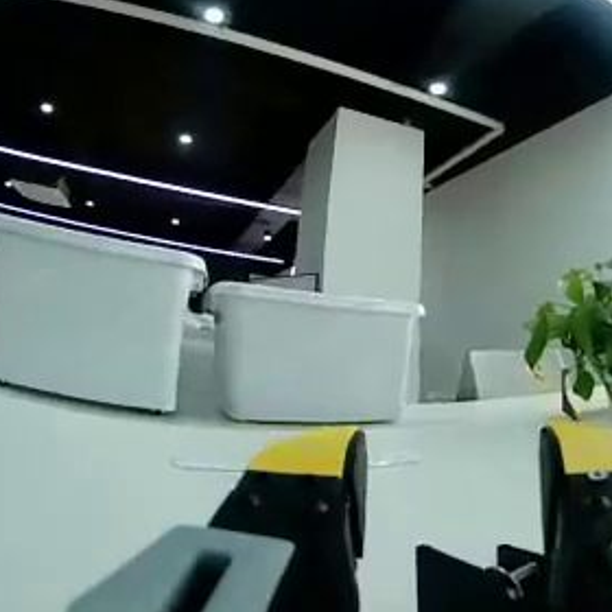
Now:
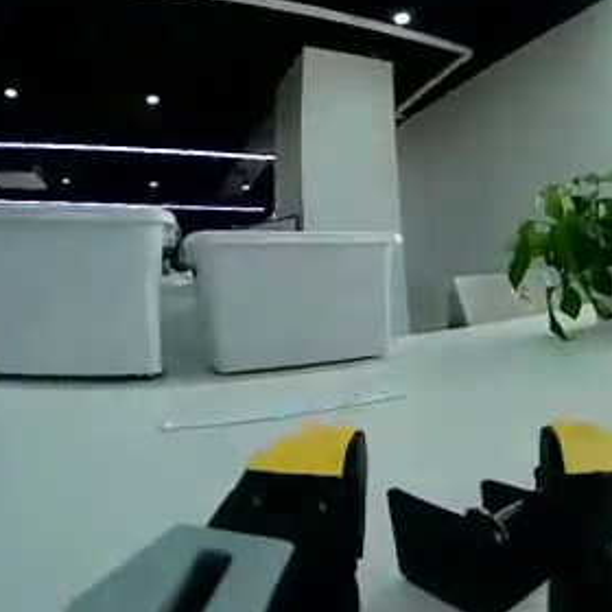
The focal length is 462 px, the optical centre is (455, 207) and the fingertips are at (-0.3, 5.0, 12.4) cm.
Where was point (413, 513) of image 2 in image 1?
[435, 566]
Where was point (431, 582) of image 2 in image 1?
out of view
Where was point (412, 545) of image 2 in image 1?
[431, 594]
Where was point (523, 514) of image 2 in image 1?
[536, 574]
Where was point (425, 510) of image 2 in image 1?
[446, 563]
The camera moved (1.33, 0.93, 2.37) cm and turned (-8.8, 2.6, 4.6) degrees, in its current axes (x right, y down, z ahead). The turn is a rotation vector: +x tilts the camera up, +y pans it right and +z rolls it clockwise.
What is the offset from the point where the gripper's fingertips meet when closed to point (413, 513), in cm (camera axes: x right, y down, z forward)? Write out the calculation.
Match in image 1: (435, 566)
Lens distortion: too large to triangulate
Estimated depth: about 13.9 cm
Right of the camera: about -1.5 cm
Down from the camera: about 10.9 cm
Offset = (right, down, depth) - fingertips = (-1.5, 10.9, 13.9) - (-0.3, 5.0, 12.4) = (-1.2, 5.9, 1.5) cm
Between the fingers? no
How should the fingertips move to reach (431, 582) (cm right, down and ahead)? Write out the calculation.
Match in image 1: out of view, so can't triangulate
Estimated depth: about 13.5 cm
Right of the camera: about -0.9 cm
Down from the camera: about 14.5 cm
Offset = (right, down, depth) - fingertips = (-0.9, 14.5, 13.5) - (-0.3, 5.0, 12.4) = (-0.6, 9.5, 1.1) cm
Between the fingers? no
